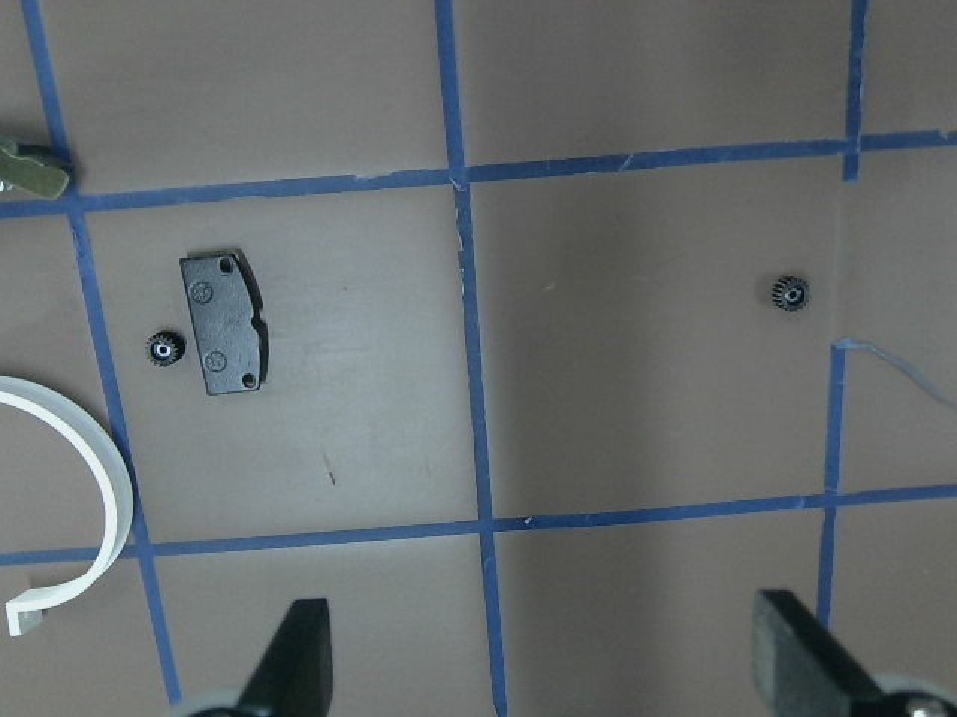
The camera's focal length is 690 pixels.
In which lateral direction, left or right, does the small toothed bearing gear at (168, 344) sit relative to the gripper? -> left
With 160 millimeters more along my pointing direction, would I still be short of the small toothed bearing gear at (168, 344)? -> yes
